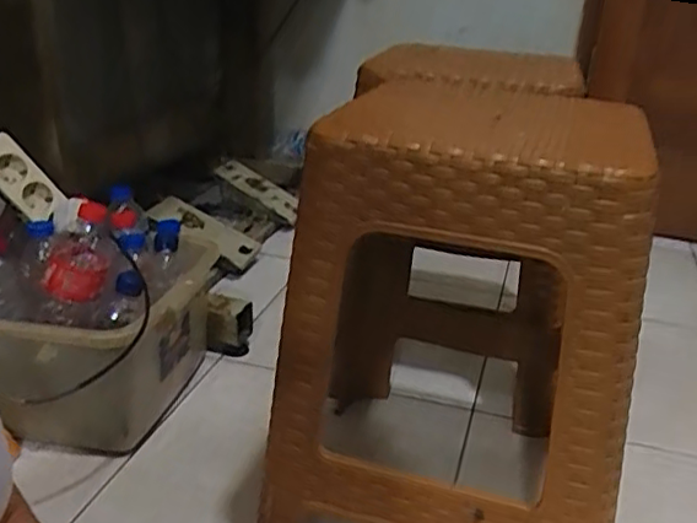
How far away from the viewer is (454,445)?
3.092ft

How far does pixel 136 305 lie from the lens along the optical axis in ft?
2.889

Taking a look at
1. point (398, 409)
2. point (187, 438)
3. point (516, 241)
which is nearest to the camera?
point (516, 241)

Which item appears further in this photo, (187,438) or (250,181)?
(250,181)

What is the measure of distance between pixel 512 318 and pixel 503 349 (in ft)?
0.193

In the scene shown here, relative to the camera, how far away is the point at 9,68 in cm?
104.3

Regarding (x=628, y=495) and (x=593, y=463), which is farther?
(x=628, y=495)

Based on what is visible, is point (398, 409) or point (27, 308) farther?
point (398, 409)

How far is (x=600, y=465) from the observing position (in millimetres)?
566

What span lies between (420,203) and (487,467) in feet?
1.901

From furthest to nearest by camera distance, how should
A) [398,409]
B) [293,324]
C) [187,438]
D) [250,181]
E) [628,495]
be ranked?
[250,181]
[398,409]
[187,438]
[628,495]
[293,324]

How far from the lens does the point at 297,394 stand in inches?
25.42

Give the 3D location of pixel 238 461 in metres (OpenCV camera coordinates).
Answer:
(-0.137, 0.248, 0.890)

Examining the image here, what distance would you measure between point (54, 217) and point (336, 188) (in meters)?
0.496

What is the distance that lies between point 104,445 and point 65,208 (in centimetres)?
30.7

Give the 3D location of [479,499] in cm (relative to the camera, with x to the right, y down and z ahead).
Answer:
(11.4, 20.6, 61.8)

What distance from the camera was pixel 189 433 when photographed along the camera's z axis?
0.924 m

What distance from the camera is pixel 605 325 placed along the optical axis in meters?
0.326

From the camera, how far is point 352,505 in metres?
0.658

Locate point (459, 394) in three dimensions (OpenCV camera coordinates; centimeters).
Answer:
(16.7, 20.0, 106.9)

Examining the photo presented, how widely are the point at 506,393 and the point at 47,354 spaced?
0.642 meters

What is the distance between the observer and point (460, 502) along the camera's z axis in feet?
2.054

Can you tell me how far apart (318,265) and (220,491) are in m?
0.414
